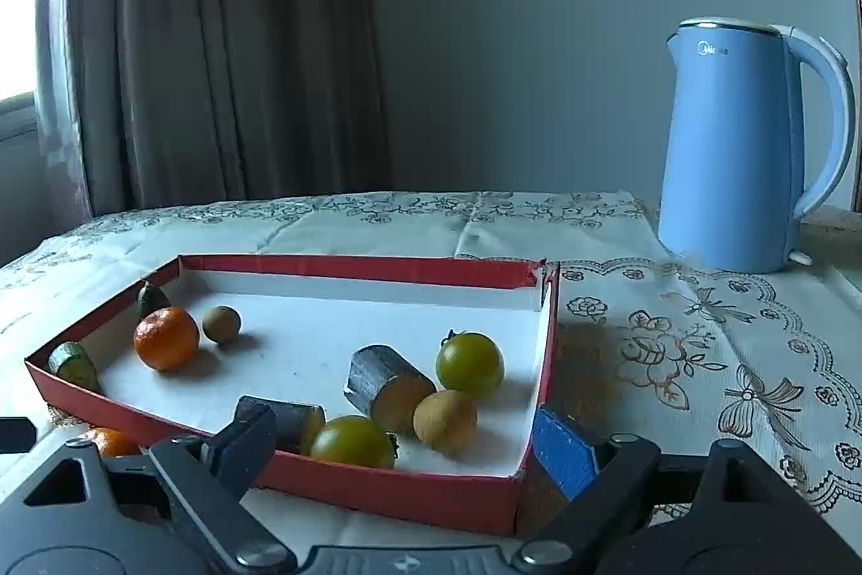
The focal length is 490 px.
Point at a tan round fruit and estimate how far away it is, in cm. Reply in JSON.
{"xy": [445, 422], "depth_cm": 21.0}
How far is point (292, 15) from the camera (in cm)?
110.4
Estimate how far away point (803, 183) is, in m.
0.332
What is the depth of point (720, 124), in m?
0.347
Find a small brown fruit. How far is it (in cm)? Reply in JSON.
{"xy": [221, 324], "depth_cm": 31.5}
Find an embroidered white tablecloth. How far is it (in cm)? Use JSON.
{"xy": [733, 369], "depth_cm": 24.4}
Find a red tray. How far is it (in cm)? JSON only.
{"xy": [345, 485], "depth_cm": 18.0}
